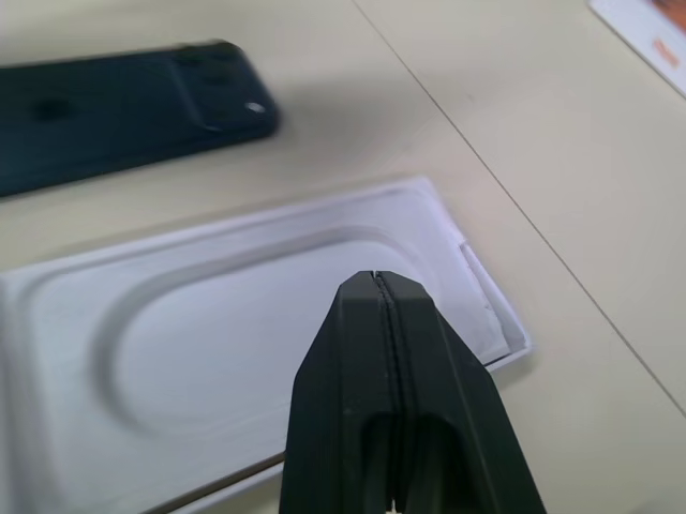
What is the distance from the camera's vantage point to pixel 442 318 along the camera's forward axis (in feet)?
0.241

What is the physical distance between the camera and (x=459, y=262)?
184 millimetres

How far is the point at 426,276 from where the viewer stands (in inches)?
6.91

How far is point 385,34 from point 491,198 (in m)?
0.140

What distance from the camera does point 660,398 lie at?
18.0cm

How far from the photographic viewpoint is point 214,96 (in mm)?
205

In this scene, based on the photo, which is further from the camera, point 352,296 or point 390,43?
point 390,43

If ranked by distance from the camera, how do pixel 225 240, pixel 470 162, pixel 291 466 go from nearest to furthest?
pixel 291 466
pixel 225 240
pixel 470 162

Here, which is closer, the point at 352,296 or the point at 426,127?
the point at 352,296

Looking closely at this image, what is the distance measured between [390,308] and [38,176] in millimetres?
160

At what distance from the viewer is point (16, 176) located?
16.1 cm

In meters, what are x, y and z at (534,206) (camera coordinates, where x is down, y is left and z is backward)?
(-0.027, -0.106, -0.226)

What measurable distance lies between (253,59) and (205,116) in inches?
2.38

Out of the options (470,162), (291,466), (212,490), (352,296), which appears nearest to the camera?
(291,466)

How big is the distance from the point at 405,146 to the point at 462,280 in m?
0.084

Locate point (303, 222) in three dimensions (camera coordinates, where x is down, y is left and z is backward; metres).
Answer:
(-0.014, 0.014, -0.176)

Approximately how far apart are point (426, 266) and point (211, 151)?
111mm

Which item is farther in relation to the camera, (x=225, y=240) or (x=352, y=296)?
(x=225, y=240)

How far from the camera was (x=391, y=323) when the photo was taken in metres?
0.070

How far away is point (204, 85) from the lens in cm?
20.7

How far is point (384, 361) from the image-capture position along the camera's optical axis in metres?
0.063

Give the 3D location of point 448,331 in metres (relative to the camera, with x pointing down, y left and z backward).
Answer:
(0.013, -0.019, -0.071)

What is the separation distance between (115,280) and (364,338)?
11.3 cm
